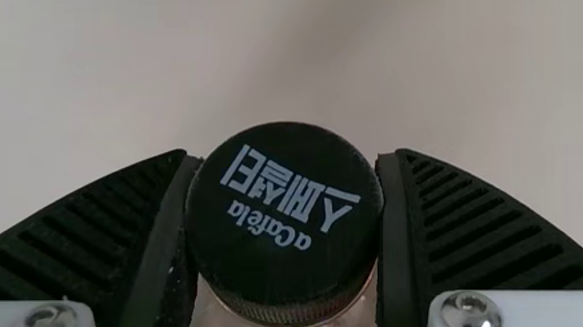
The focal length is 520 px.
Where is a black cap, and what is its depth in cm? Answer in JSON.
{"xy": [283, 207], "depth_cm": 10.2}
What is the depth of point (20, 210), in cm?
32.0
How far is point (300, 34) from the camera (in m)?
0.387
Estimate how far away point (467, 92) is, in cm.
35.1
